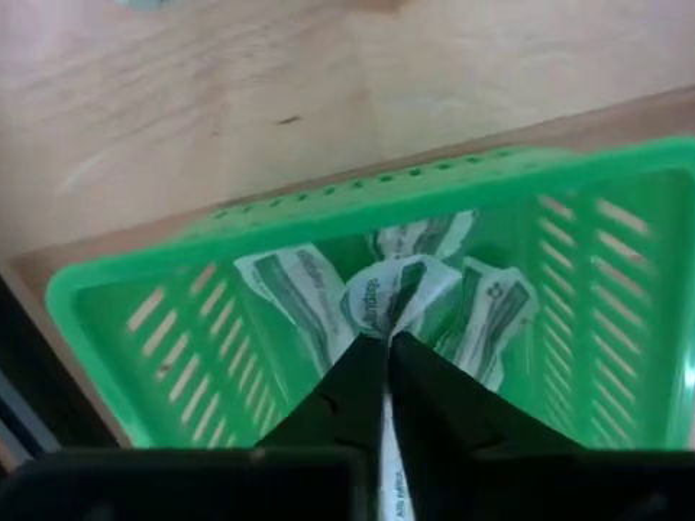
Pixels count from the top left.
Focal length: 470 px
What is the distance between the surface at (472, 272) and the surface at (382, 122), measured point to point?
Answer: Close to 4.8 centimeters.
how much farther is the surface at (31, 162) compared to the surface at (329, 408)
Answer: By about 5.5 centimeters.
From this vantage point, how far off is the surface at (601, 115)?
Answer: Roughly 11.7 centimeters.
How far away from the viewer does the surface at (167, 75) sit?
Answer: 11.3 centimeters, roughly.
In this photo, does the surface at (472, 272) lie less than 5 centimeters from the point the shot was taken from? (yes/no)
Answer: no
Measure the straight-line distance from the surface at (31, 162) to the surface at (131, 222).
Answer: Just about 2.9 centimeters.
